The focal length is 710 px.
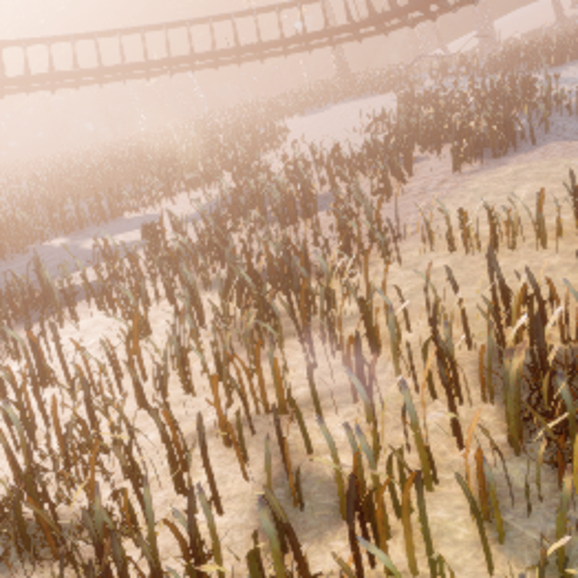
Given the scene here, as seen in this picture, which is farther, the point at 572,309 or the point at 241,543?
the point at 572,309

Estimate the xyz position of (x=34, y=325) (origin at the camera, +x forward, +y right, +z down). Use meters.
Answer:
(13.76, -5.08, 0.67)

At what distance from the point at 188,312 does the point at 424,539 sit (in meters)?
6.40

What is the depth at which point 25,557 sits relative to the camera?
7.30m

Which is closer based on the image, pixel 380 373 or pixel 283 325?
pixel 380 373

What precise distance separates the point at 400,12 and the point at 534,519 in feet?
73.7

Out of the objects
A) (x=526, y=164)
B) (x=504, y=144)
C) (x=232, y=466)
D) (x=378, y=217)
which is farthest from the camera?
(x=504, y=144)

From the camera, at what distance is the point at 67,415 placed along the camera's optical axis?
10007 mm

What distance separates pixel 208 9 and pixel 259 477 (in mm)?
66844

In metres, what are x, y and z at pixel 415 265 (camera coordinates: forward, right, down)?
(12.89, 2.24, -0.47)

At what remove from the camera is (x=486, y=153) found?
1994 centimetres

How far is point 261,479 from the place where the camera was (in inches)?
306

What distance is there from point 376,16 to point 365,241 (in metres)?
15.5

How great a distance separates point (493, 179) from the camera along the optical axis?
17.1 meters

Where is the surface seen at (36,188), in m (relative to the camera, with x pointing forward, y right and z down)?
(29.82, -11.06, -4.46)

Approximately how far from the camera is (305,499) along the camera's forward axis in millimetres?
7313

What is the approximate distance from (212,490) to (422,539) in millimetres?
2076

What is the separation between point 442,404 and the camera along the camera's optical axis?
8.45m

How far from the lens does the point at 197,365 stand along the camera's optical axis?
10.8 meters

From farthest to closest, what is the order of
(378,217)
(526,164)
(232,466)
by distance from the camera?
(526,164)
(378,217)
(232,466)

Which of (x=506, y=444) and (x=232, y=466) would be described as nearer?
(x=506, y=444)

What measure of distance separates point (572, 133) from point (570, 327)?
12.3 meters

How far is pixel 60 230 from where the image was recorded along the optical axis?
2195cm
